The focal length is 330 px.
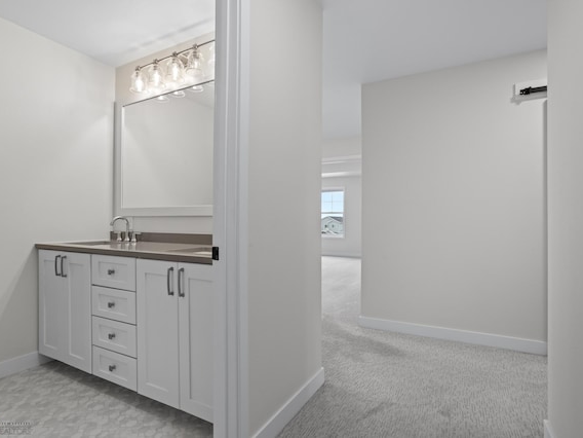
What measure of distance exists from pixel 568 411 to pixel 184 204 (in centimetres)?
240

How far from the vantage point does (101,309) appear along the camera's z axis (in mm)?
1967

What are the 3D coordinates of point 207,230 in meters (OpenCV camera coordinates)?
(-0.59, 0.08, 2.35)

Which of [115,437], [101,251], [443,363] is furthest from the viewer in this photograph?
[443,363]

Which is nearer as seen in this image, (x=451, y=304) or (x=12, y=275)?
(x=12, y=275)

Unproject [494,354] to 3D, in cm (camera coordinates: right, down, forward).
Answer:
(155, 103, 246)

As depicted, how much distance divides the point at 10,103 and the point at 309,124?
6.63ft

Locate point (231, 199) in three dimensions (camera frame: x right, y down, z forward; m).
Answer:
(-0.24, -0.08, 1.32)

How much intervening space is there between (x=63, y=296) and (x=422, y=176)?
9.58 feet

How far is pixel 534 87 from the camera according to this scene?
243 centimetres

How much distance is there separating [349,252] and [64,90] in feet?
23.9

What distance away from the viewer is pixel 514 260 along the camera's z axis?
100 inches

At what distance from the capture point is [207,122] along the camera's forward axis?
8.05ft

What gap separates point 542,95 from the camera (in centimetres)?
242

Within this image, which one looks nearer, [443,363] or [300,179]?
[300,179]

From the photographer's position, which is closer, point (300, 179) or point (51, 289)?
point (300, 179)

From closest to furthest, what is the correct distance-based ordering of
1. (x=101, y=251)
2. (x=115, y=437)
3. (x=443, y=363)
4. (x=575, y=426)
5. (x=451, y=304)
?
(x=575, y=426)
(x=115, y=437)
(x=101, y=251)
(x=443, y=363)
(x=451, y=304)

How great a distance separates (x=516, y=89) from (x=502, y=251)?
4.17ft

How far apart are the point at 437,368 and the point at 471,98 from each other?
2.15 m

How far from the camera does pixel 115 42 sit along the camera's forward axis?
2.45m

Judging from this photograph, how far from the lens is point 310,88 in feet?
6.21

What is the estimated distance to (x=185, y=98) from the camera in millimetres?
2540

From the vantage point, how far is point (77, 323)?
2099mm
